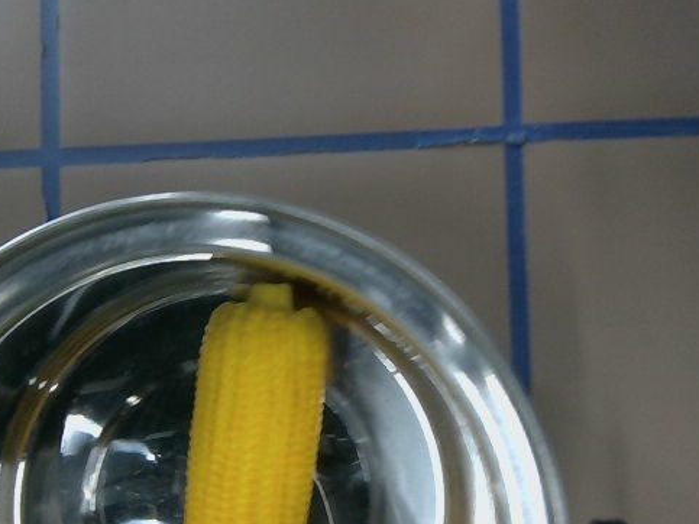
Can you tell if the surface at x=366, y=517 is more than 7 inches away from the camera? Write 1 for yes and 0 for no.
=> 1
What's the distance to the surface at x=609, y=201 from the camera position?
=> 14 inches
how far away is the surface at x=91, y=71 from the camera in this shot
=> 14 inches
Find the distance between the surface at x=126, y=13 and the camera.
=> 14 inches
